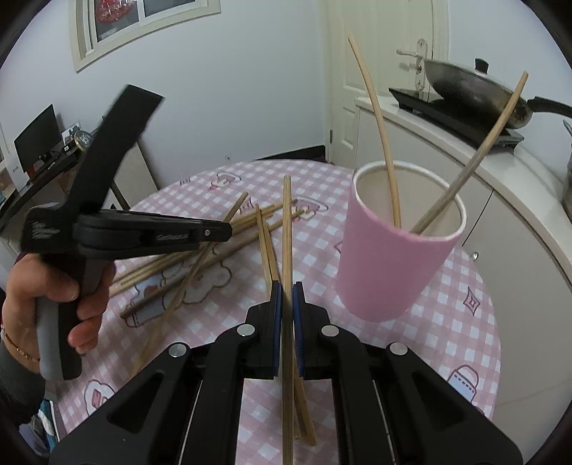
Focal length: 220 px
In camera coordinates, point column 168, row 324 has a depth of 18.0 cm.
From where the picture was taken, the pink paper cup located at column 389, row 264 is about 11.6 cm away.
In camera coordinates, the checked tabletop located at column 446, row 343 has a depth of 14.0 cm.
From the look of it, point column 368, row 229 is 11.5 cm from the camera.
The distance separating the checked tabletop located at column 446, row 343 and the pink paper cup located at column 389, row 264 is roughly 12.0 cm.
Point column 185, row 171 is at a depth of 149.1 cm.
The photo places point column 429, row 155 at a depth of 32.6 cm.
